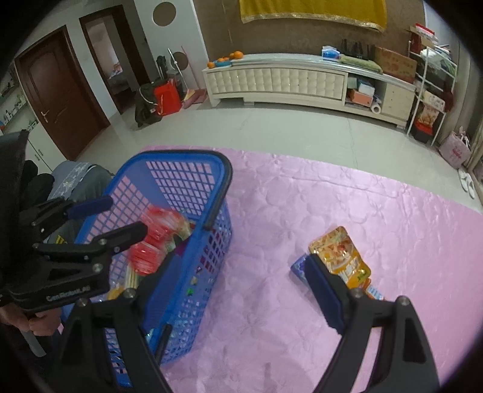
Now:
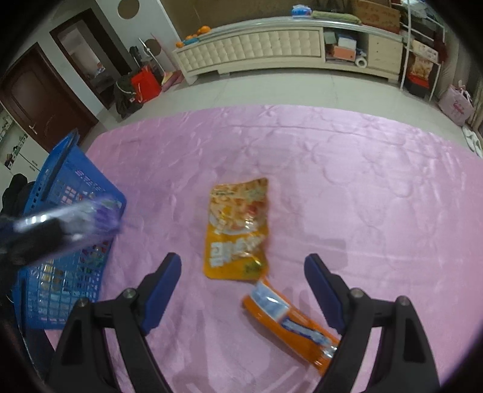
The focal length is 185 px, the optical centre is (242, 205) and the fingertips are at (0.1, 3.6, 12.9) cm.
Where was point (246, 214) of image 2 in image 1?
[340, 251]
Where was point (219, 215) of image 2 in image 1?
[324, 261]
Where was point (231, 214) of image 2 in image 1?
[331, 256]
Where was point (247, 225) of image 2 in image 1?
[345, 256]
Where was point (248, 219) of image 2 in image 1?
[343, 253]
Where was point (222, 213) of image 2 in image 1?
[325, 259]
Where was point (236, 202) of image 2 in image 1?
[329, 248]
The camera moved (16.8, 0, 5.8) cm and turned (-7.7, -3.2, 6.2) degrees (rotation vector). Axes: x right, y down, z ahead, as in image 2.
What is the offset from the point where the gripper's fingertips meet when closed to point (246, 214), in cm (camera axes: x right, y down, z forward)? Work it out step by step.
Same point in image 1: (340, 251)
Lens distortion: too large to triangulate
Depth by eye ≈ 16.9 cm
Right of the camera = (x - centre x) * depth / focal length = (246 - 242) * 16.9 / 185 = 0.4 cm
Down from the camera = (y - centre y) * depth / focal length = (214 - 205) * 16.9 / 185 = 0.8 cm
From the fingertips = (right, down, depth) - fingertips = (0.4, 0.8, 16.9) - (0.1, 3.6, 12.9) = (0.3, -2.8, 4.0) cm
If I closed now, would that point be between the fingertips? no
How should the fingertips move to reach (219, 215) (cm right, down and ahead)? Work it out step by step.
Same point in image 1: (324, 261)
Lens distortion: too large to triangulate
Depth by eye ≈ 17.8 cm
Right of the camera = (x - centre x) * depth / focal length = (219 - 242) * 17.8 / 185 = -2.2 cm
Down from the camera = (y - centre y) * depth / focal length = (215 - 205) * 17.8 / 185 = 1.0 cm
From the fingertips = (right, down, depth) - fingertips = (-2.2, 1.0, 17.8) - (0.1, 3.6, 12.9) = (-2.3, -2.6, 4.9) cm
If I closed now, would that point be between the fingertips? no
